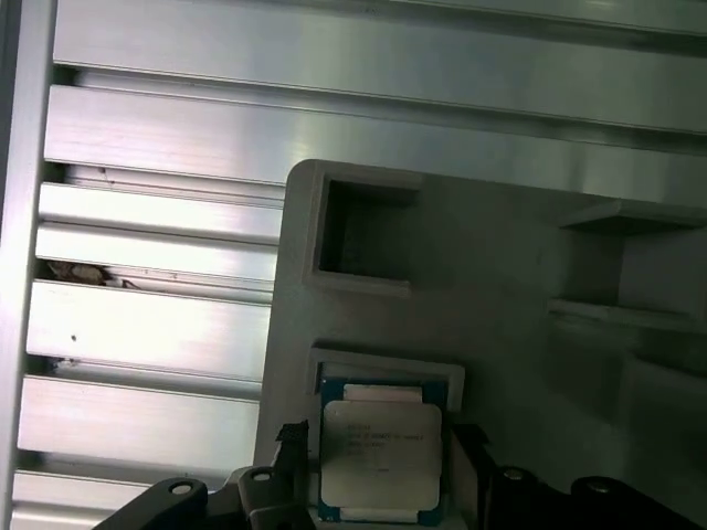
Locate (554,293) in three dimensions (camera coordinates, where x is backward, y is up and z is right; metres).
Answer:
(-0.171, -0.009, 0.079)

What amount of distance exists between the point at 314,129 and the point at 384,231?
5.0cm

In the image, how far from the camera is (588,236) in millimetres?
170

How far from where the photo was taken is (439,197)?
17.0cm

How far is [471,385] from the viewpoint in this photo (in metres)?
0.172

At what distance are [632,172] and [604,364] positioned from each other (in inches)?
3.08

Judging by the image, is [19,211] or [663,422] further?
[19,211]

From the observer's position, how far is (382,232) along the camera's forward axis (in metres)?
0.171

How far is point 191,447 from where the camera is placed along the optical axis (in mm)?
179

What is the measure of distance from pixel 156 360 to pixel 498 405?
0.140 meters

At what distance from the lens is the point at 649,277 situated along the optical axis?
0.154 metres

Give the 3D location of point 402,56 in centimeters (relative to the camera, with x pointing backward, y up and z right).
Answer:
(-17.5, 8.6, 2.0)

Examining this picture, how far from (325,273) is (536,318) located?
0.091m

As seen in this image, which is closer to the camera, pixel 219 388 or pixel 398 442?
pixel 398 442

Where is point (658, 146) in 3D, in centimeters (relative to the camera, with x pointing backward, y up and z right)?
(-17.8, 5.1, 12.6)

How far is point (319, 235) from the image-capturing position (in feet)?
0.439

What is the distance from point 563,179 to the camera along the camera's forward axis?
17.5cm

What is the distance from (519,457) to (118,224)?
0.188 meters

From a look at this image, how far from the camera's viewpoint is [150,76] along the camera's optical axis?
17.6 centimetres

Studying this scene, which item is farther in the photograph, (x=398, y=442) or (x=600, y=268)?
(x=600, y=268)

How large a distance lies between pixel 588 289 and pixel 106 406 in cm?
20.0
